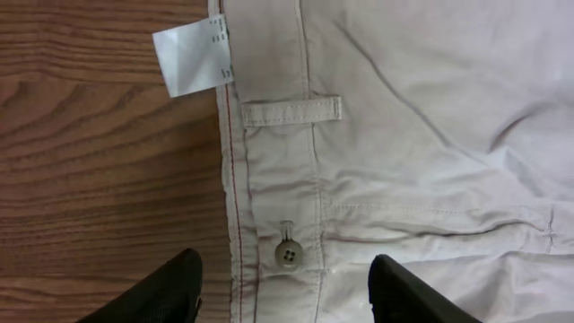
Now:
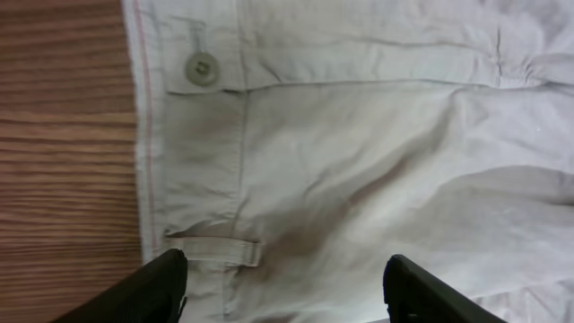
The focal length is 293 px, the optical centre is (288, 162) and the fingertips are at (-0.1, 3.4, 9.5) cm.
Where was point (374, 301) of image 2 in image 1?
out of view
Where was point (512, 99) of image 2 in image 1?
[563, 265]
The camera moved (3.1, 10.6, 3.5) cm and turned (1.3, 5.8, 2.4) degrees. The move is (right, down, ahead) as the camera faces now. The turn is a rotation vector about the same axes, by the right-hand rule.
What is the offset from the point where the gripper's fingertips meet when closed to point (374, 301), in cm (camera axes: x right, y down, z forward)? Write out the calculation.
Same point in image 1: out of view, so can't triangulate
Estimated depth ≈ 15.1 cm
Right of the camera ≈ 4.5 cm
Down from the camera ≈ 7.3 cm
Offset = (right, down, depth) − fingertips = (4.5, 7.3, 15.1) − (-0.1, 3.4, 9.5) = (4.6, 3.9, 5.6) cm
Between the fingers? no
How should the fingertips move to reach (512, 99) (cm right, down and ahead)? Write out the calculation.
Same point in image 1: (563, 265)
Lens distortion: small
Without the rotation = (563, 265) rotated by (-1.3, -5.8, -2.4) degrees = (517, 253)
Disparity in y = 253 − 99 = 154 px
Pixels from centre = 253 − 162 = 91 px
Depth = (focal length × move down − pixels from centre × move ahead) / disparity = (293 × 10.6 − 91 × 3.5) / 154 = (3105.8 − 318.5) / 154 = 2787.3 / 154 = 18.1 cm
Right of the camera ≈ 14.1 cm
Down from the camera ≈ -4.0 cm
Offset = (right, down, depth) − fingertips = (14.1, -4.0, 18.1) − (-0.1, 3.4, 9.5) = (14.2, -7.4, 8.6) cm
Between the fingers? no
